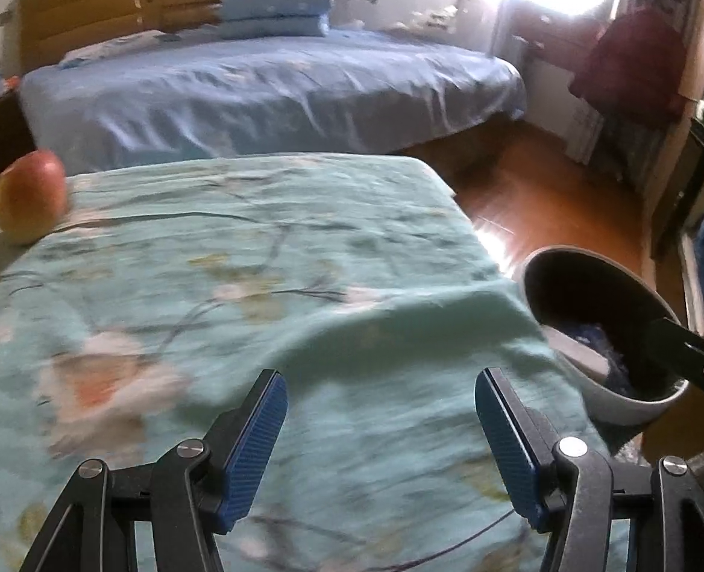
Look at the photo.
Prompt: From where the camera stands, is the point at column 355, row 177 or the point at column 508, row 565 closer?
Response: point at column 508, row 565

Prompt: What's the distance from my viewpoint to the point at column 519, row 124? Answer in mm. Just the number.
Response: 2191

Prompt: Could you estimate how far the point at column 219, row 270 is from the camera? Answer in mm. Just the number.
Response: 253

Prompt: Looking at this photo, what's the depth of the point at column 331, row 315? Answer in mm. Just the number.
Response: 217

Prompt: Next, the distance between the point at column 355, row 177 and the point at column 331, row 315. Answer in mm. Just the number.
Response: 195

